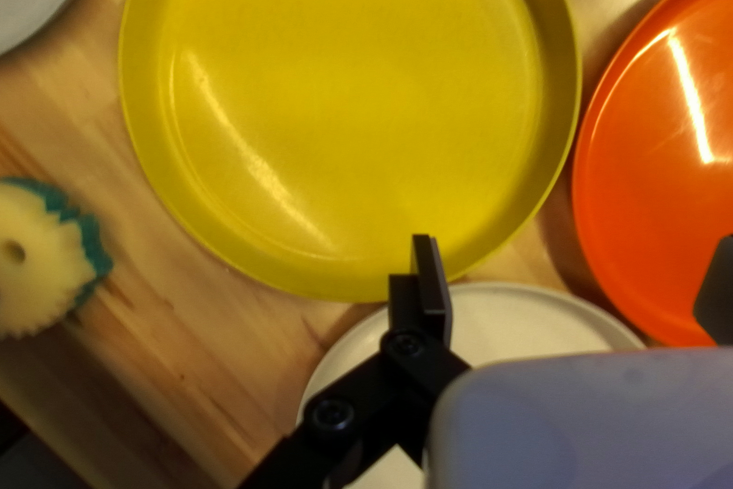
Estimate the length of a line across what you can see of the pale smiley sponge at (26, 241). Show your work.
True size ≈ 9.5 cm
Edge pixels: (26, 178), (26, 335)
Apparent size = 335 - 178 = 157 px
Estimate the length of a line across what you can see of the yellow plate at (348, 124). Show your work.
True size ≈ 24.2 cm
Edge pixels: (136, 150), (566, 150)
Apparent size = 566 - 136 = 430 px
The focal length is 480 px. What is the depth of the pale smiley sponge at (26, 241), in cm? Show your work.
Distance = focal length × true size / apparent size = 480 × 9.5 / 157 = 29.0 cm
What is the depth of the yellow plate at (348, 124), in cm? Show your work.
Distance = focal length × true size / apparent size = 480 × 24.2 / 430 = 27.0 cm
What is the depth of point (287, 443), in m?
0.091
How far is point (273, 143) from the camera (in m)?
0.290
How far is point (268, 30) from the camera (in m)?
0.273
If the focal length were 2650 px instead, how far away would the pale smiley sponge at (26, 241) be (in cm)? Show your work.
Distance = focal length × true size / apparent size = 2650 × 9.5 / 157 = 160.4 cm
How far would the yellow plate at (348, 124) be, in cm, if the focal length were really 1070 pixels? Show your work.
Distance = focal length × true size / apparent size = 1070 × 24.2 / 430 = 60.2 cm
